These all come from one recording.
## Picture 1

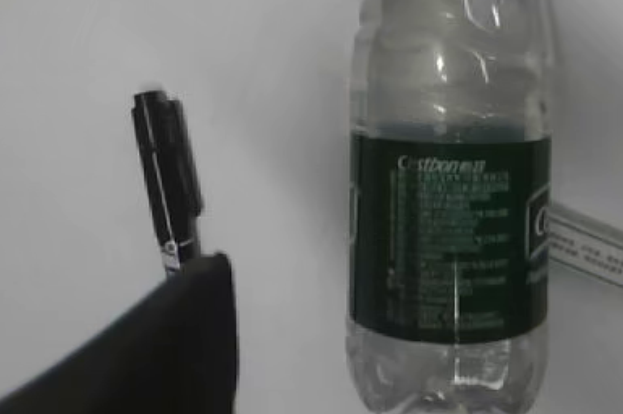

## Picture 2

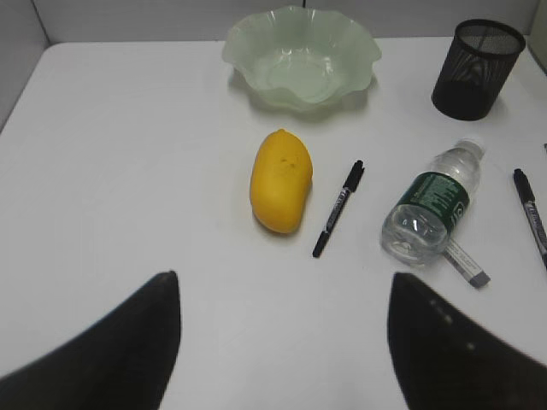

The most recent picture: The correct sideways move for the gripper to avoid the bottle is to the left.
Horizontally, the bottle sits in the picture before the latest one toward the right.
